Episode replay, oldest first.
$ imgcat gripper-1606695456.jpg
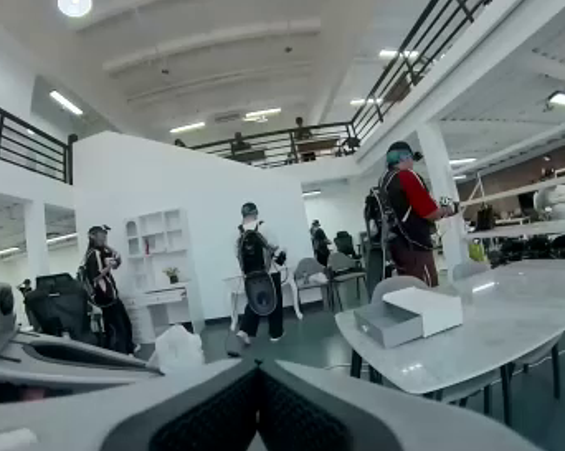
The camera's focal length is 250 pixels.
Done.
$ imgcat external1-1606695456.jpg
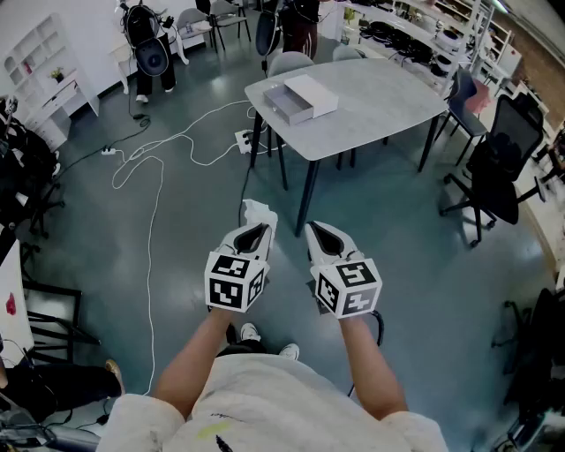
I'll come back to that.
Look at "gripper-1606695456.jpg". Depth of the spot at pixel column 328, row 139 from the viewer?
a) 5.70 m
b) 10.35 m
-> a
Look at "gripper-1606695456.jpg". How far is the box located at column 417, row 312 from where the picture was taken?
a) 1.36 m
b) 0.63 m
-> b
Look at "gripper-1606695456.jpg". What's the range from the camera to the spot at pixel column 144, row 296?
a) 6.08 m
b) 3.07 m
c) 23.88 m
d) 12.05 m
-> b
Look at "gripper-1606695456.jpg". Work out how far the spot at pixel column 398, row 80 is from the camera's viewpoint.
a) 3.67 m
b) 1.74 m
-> a
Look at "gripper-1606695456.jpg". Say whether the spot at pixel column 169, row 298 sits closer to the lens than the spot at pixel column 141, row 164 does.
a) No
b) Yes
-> b
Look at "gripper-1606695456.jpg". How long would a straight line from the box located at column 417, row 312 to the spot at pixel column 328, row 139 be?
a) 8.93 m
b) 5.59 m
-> b
